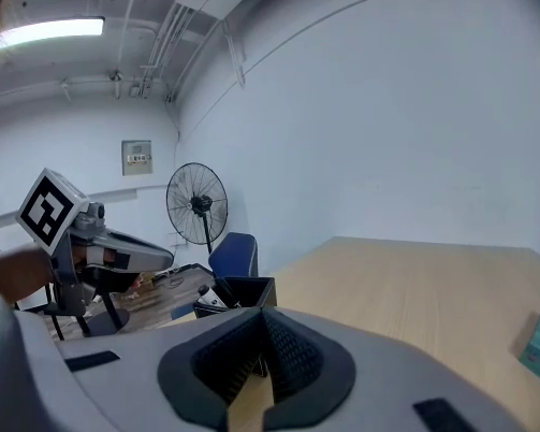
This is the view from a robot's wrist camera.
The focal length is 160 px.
Tell me how far into the scene the holder at column 241, row 292 sits, measured from the camera. I need it in inches. Round it. Just the number.
Answer: 10
The point at column 391, row 238 further away than the point at column 206, row 222? Yes or no?
Answer: no
I'm checking: the point at column 285, row 85 further than 80 inches from the camera? Yes or no?
Answer: no
Find the depth of the point at column 150, row 180. I need it in inches. Round it. Just the number.
Answer: 83
distance camera the point at column 291, row 213
I need it in inches. Round it. Just the number.
Answer: 41
At what distance from the camera does the point at column 154, row 215 appear (inches)? Round it. Just the number.
Answer: 85
What's the depth to the point at column 305, row 288 (inches)? Round it. Just the number.
Answer: 15
